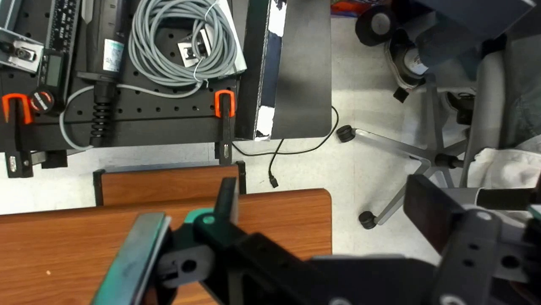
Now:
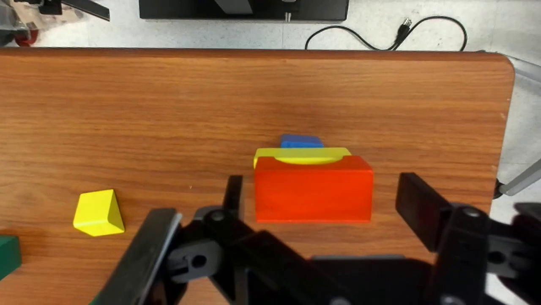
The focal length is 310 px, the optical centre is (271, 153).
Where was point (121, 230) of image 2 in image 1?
out of view
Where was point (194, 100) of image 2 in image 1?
hidden
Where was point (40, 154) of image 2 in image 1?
[83, 274]
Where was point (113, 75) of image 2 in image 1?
[132, 222]
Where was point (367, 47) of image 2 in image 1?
hidden
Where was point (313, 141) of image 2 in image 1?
hidden
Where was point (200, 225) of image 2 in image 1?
on the gripper
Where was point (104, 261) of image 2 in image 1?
out of view
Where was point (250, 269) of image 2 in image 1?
on the gripper
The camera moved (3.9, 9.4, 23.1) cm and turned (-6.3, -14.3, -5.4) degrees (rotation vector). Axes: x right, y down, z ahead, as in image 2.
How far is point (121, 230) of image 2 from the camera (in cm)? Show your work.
Match in image 1: out of view, so can't triangulate
Depth by eye ≈ 26.5 cm
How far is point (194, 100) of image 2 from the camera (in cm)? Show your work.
Match in image 1: hidden, so can't triangulate
Depth by eye ≈ 24.3 cm
